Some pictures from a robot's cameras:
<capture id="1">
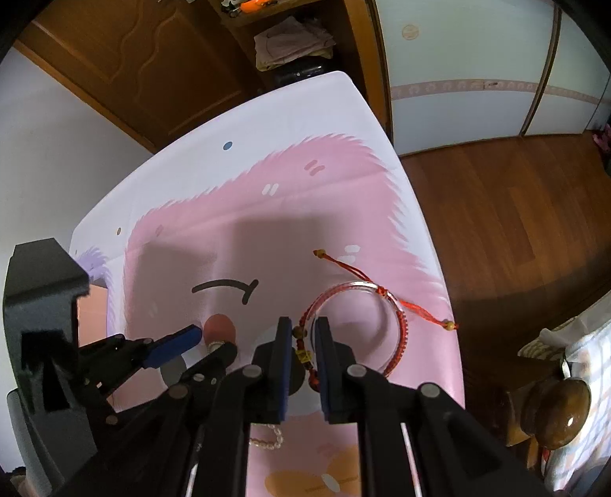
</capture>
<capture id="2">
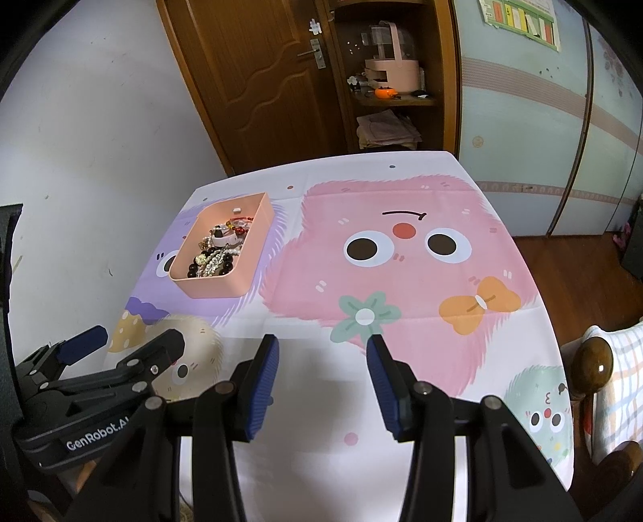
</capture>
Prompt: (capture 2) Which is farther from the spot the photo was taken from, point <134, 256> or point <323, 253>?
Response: The farther one is point <134, 256>.

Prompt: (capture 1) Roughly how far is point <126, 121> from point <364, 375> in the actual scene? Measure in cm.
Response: About 164.4 cm.

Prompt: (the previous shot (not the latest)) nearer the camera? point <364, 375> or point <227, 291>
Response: Should be point <364, 375>.

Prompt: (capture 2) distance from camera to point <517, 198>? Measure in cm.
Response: 86.6 cm.

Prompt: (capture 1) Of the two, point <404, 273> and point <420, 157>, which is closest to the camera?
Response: Point <404, 273> is closest.

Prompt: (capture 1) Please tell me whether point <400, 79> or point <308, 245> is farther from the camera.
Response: Probably point <400, 79>.

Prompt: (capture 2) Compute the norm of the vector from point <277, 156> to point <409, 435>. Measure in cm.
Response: Somewhere around 167.1 cm.

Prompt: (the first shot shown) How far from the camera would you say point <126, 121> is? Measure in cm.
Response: I'd estimate 99.9 cm.

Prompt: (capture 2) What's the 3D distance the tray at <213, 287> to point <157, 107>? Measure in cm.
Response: They're about 122.0 cm apart.

